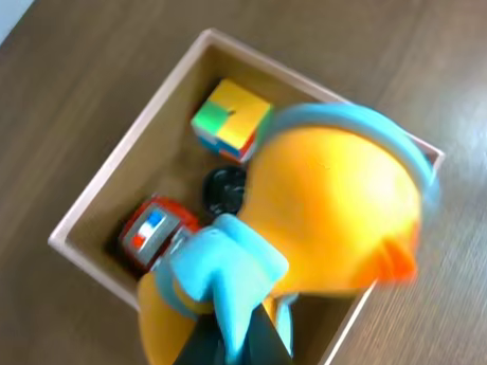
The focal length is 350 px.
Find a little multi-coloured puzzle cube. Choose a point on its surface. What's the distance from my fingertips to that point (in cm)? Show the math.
Where the fingertips would meet: pixel (234, 313), depth ≈ 9.5 cm
Little multi-coloured puzzle cube: pixel (234, 111), depth ≈ 29.3 cm
Forward = object depth - fingertip depth = 29.3 - 9.5 = 19.8 cm
Right of the fingertips ≈ -0.2 cm
Down from the fingertips ≈ -10.2 cm
Total distance = sqrt(forward^2 + right^2 + down^2) = sqrt(19.8^2 + (-0.2)^2 + (-10.2)^2) = 22.3 cm
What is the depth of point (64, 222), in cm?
23.5
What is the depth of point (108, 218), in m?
0.275
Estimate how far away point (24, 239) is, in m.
0.340
